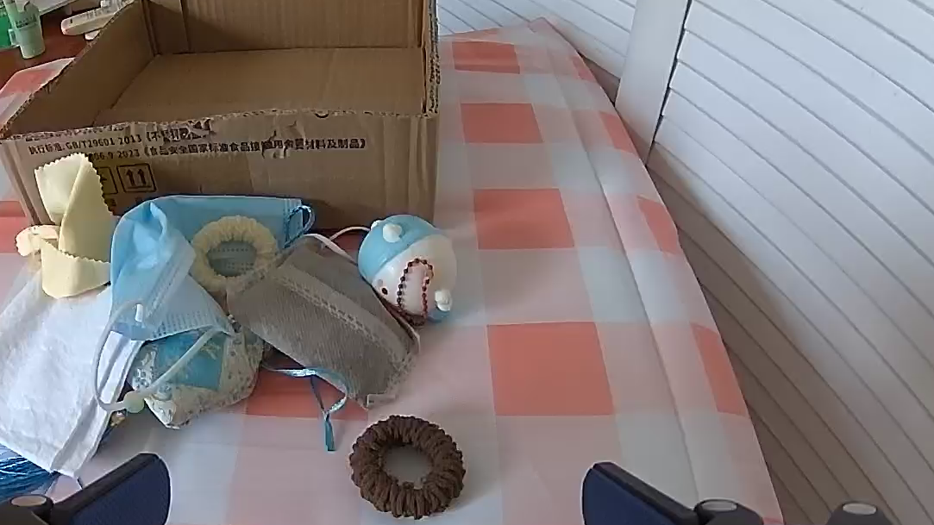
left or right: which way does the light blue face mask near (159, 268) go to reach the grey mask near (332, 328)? right
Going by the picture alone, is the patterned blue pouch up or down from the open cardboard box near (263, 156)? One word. down
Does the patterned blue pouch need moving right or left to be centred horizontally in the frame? right
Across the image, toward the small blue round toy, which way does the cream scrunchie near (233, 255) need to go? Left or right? right
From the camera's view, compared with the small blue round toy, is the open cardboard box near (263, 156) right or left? left
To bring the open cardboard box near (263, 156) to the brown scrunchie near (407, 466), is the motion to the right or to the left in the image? right
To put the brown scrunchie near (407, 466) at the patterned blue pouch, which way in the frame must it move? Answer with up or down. up
